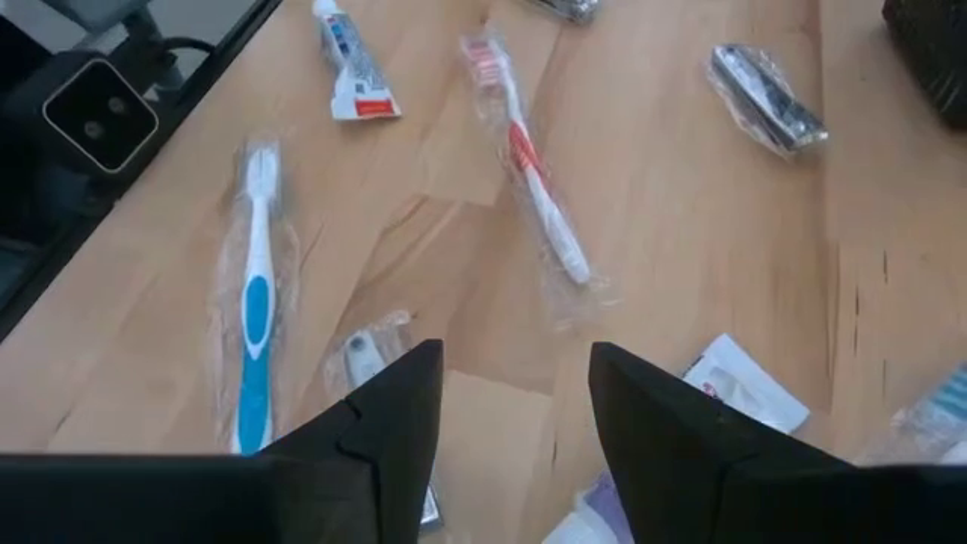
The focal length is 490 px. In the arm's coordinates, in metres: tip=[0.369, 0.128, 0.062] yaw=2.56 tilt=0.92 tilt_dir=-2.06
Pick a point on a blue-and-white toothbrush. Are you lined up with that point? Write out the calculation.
Blue-and-white toothbrush: at (253, 414)
Going straight down, the gripper lands at: (534, 439)
Error right in the image: about -0.104 m
Error up in the image: about 0.008 m
Image right, in the arm's axes = (cos(yaw), sin(yaw)) = (cos(2.56), sin(2.56)) = (-0.836, 0.549)
Image up, in the arm's axes = (-sin(yaw), cos(yaw)) = (-0.549, -0.836)
Move = error right * image right + error up * image up = -0.104 * (-0.836, 0.549) + 0.008 * (-0.549, -0.836) = (0.083, -0.064) m
New position = tip + move = (0.369, 0.128) + (0.083, -0.064) = (0.452, 0.064) m
Length of the move = sqrt(0.083^2 + (-0.064)^2) = 0.105 m
Lined up (within 0.02 m)? 0.105 >= 0.02, so no
